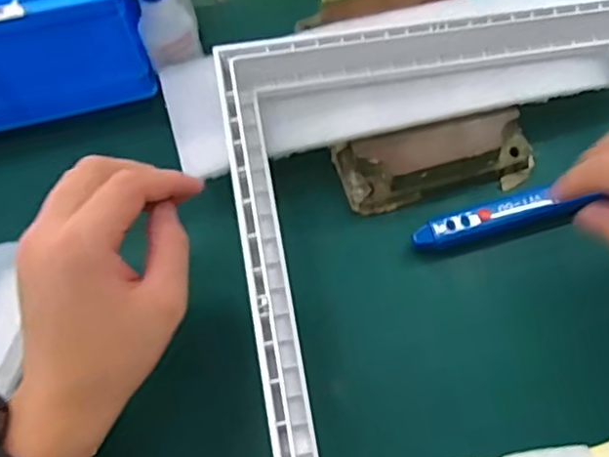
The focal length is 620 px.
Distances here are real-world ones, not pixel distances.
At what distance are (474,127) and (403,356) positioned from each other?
0.151 m

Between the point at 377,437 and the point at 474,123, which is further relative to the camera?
the point at 474,123

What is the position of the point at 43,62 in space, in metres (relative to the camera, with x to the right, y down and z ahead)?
(-0.153, -0.097, 0.401)

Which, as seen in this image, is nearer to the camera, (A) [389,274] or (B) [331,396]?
(B) [331,396]

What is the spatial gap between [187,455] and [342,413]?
102mm

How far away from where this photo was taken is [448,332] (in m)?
0.383

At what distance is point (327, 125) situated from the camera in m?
0.398

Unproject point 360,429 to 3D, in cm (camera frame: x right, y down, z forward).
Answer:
(3.3, 11.7, 35.3)

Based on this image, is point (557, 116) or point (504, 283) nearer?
point (504, 283)

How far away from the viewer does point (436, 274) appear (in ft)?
1.304

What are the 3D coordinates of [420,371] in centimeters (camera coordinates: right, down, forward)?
(7.2, 8.8, 37.4)

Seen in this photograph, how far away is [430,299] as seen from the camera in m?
0.392

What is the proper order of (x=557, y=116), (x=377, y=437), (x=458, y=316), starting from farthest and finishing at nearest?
(x=557, y=116) > (x=458, y=316) > (x=377, y=437)

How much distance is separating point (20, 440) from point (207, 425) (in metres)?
0.117

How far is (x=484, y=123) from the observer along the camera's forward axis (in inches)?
15.49

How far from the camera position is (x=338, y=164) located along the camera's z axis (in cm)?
42.3

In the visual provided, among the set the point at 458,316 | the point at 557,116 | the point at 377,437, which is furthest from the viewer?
the point at 557,116

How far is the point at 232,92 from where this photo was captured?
1.231 feet

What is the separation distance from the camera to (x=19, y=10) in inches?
14.52

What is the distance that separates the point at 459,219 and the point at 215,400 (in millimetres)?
193

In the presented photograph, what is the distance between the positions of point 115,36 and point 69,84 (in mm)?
47

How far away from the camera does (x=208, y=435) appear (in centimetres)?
39.0

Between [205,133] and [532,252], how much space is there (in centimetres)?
22.1
